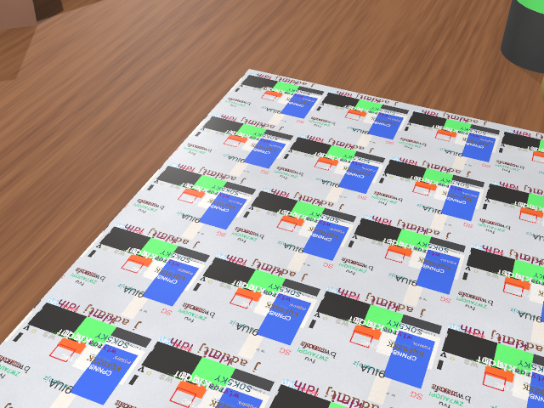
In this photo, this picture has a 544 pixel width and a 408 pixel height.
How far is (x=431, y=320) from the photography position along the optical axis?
309 mm

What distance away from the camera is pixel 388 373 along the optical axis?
28.7cm

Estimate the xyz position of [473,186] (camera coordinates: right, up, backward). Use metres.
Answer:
(0.107, 0.009, -0.383)

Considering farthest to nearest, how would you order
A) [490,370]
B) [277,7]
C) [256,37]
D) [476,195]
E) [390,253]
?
[277,7] > [256,37] > [476,195] > [390,253] > [490,370]

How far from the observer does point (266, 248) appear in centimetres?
34.2

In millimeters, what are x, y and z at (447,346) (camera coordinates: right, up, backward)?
(73, -59, -298)

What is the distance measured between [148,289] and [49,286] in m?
0.044

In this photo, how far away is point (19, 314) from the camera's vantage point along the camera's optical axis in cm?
30.8

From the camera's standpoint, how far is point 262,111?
436 millimetres

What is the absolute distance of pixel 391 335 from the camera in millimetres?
302

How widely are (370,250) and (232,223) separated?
2.70 inches

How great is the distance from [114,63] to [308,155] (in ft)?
0.533

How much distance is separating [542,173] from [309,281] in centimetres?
15.6

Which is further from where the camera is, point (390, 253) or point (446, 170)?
point (446, 170)

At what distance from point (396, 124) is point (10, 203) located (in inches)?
8.70

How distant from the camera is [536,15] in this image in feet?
1.516

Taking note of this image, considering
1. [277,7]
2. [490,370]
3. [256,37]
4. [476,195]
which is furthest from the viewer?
[277,7]

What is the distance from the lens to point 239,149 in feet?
1.330

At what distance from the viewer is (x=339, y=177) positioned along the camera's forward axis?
38.7cm

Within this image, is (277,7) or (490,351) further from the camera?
(277,7)

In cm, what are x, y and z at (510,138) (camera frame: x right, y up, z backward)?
(13.9, 3.8, -41.9)

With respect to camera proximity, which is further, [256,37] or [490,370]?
[256,37]

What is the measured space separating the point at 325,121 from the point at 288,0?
0.175m
